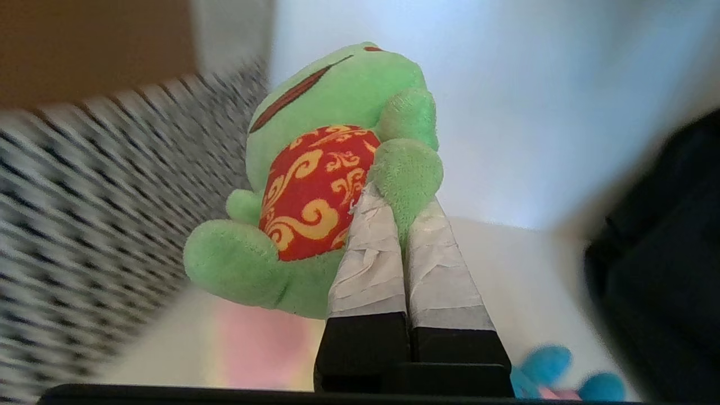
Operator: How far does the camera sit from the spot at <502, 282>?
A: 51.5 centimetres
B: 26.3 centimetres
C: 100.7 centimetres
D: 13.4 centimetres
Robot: A
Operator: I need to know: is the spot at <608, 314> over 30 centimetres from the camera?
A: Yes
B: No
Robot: A
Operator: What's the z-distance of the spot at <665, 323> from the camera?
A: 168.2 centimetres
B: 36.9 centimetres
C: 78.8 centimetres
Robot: B
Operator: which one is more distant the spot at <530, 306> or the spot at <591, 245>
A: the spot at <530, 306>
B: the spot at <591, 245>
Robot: B
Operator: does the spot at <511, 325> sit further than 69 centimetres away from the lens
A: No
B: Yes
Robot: A
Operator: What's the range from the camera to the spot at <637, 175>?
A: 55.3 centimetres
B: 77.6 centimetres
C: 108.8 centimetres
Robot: A
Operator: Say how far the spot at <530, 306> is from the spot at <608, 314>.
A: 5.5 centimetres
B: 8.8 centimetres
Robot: B
